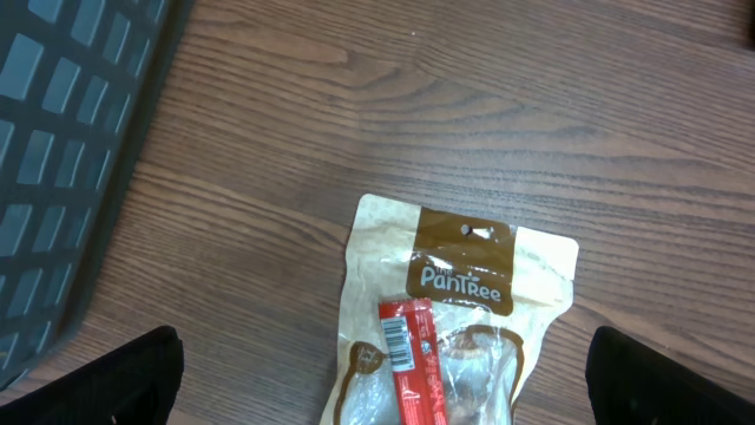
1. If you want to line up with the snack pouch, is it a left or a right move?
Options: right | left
right
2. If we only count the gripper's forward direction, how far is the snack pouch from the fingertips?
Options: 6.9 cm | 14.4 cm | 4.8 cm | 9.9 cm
14.4 cm
